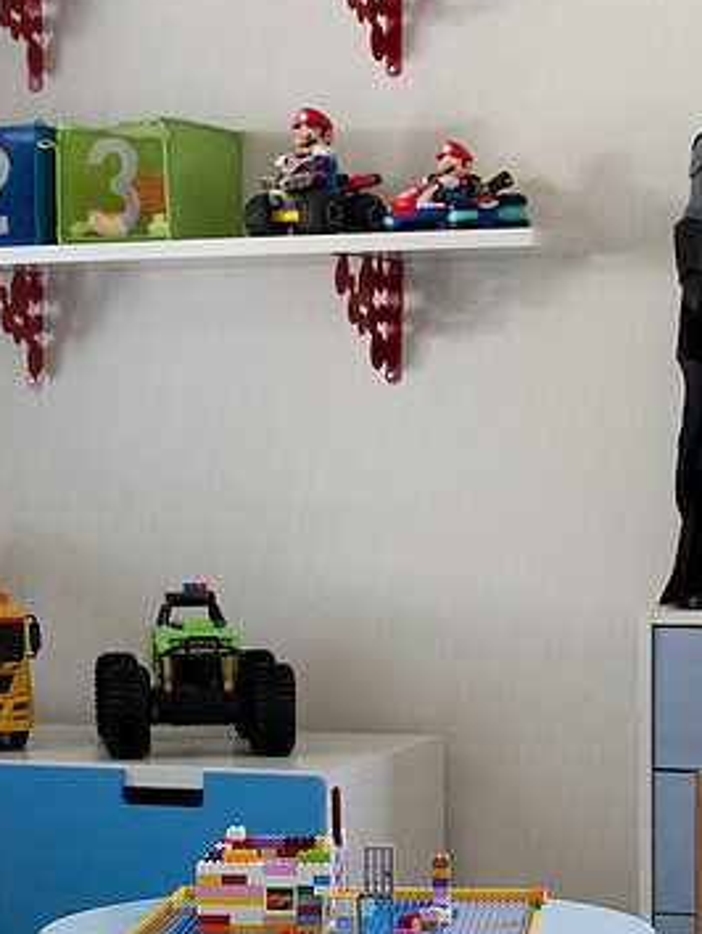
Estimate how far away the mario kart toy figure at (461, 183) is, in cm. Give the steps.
Edge pixels: (386, 209), (527, 209)
True size: about 23.3 cm
Apparent size = 527 - 386 = 141 px
Focal length: about 2680 px
Distance from the camera = focal length * true size / apparent size = 2680 * 23.3 / 141 = 442.9 cm
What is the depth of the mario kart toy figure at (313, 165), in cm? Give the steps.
Edge pixels: (243, 210), (387, 209)
True size: about 24.3 cm
Apparent size = sqrt((387 - 243)^2 + (210 - 209)^2) = 144 px
Distance from the camera = focal length * true size / apparent size = 2680 * 24.3 / 144 = 452.2 cm
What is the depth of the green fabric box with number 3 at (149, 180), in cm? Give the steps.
Edge pixels: (56, 182), (242, 176)
True size: about 31.9 cm
Apparent size = sqrt((242 - 56)^2 + (182 - 176)^2) = 186 px
Distance from the camera = focal length * true size / apparent size = 2680 * 31.9 / 186 = 459.6 cm
